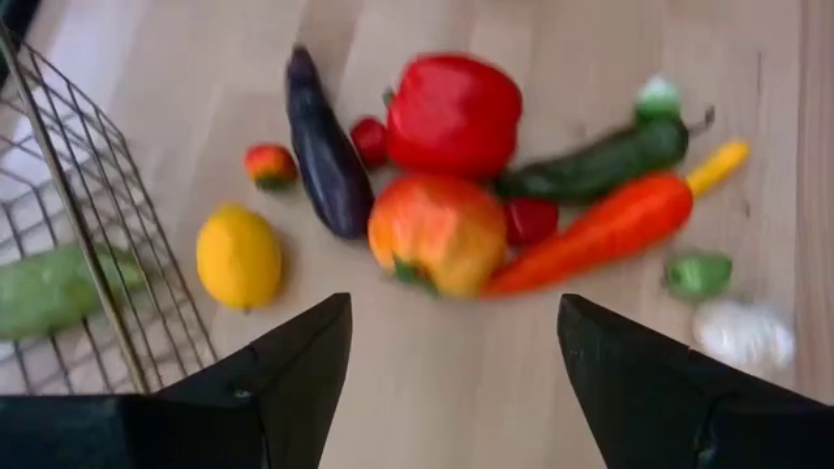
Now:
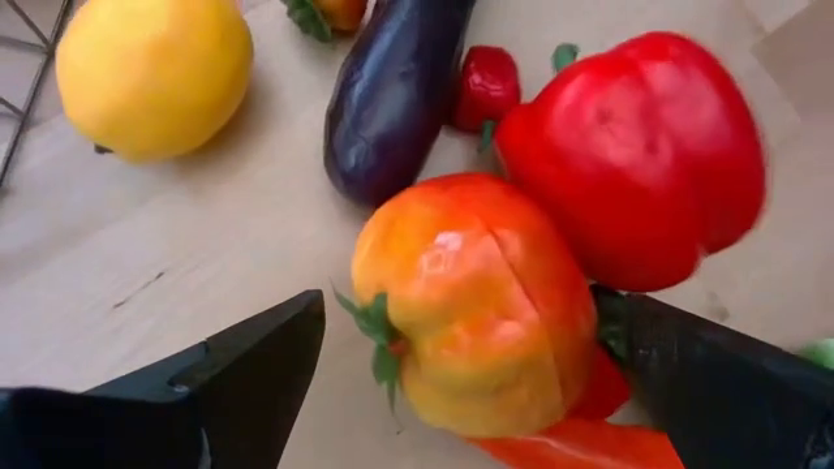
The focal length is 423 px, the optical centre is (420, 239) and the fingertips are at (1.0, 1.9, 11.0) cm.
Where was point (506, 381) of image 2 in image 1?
[460, 242]
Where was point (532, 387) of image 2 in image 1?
[474, 236]
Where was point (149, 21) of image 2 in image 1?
[225, 242]
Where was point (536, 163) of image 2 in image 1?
[412, 153]
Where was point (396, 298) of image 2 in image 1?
[400, 252]
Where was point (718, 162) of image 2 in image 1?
[478, 91]
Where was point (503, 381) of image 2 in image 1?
[459, 243]
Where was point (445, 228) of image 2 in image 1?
[392, 213]
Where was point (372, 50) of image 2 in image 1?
[309, 169]
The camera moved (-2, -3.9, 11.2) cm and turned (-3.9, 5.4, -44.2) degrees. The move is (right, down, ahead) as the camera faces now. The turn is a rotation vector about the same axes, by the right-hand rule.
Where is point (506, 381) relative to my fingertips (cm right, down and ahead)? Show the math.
In image 1: (460, 242)
Lens distortion: small
Without the rotation = (460, 242) rotated by (3.9, -5.4, 44.2) degrees = (421, 228)
Disparity in y = 228 − 381 = -153 px
Pixels from centre = 228 − 239 = -11 px
Depth = (focal length × move down − pixels from centre × move ahead) ÷ disparity = (423 × (-3.9) − (-11) × 11.2) ÷ (-153) = (-1649.7 − (-123.2)) ÷ (-153) = -1526.5 ÷ (-153) = 10.0 cm
Right of the camera = (x − centre x) × depth ÷ focal length = (506 − 420) × 10.0 ÷ 423 = 2.0 cm
Down from the camera = (y − centre y) × depth ÷ focal length = (381 − 239) × 10.0 ÷ 423 = 3.4 cm
Offset = (right, down, depth) − fingertips = (2.0, 3.4, 10.0) − (1.0, 1.9, 11.0) = (1.0, 1.5, -1.0) cm
Would closing now pinch that exact spot? maybe
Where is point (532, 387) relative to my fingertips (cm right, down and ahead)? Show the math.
In image 1: (474, 236)
Lens distortion: small
Without the rotation = (474, 236) rotated by (3.9, -5.4, 44.2) degrees = (435, 234)
Disparity in y = 234 − 387 = -153 px
Pixels from centre = 234 − 239 = -5 px
Depth = (focal length × move down − pixels from centre × move ahead) ÷ disparity = (423 × (-3.9) − (-5) × 11.2) ÷ (-153) = (-1649.7 − (-56)) ÷ (-153) = -1593.7 ÷ (-153) = 10.4 cm
Right of the camera = (x − centre x) × depth ÷ focal length = (532 − 420) × 10.4 ÷ 423 = 2.8 cm
Down from the camera = (y − centre y) × depth ÷ focal length = (387 − 239) × 10.4 ÷ 423 = 3.6 cm
Offset = (right, down, depth) − fingertips = (2.8, 3.6, 10.4) − (1.0, 1.9, 11.0) = (1.8, 1.7, -0.6) cm
Would closing now pinch that exact spot? maybe
